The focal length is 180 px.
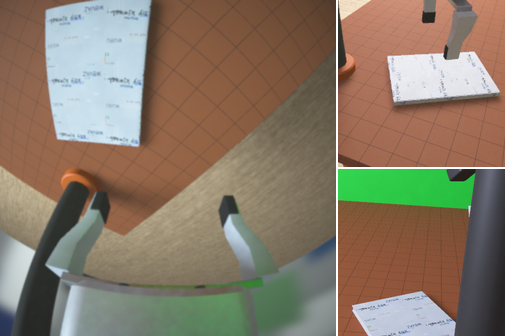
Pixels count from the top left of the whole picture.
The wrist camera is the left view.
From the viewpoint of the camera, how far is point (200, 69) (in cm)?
23.2

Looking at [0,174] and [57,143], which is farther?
[0,174]

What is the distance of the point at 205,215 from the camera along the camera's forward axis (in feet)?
6.003

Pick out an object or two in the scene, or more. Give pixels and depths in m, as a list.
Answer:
- book (97, 69): 0.220 m

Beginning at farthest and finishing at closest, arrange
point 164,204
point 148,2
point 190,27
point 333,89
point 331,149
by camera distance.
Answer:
point 331,149 > point 333,89 > point 164,204 > point 190,27 > point 148,2

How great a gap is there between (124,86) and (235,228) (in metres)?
0.231

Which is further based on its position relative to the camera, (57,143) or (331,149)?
(331,149)

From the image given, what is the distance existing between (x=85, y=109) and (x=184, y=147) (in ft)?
0.594

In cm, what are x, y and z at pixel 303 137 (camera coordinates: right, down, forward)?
(114.8, -24.9, 121.3)

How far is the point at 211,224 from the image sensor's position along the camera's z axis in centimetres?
193.9

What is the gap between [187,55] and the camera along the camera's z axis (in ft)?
0.720

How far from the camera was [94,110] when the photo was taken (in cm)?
26.1

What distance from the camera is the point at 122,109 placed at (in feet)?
0.855

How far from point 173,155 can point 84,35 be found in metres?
0.250

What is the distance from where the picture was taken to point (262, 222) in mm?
1948

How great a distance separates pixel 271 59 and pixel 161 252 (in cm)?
261.9

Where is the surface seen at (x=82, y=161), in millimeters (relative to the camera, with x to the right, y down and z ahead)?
(-175, -12, 341)

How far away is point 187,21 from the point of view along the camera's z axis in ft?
0.617
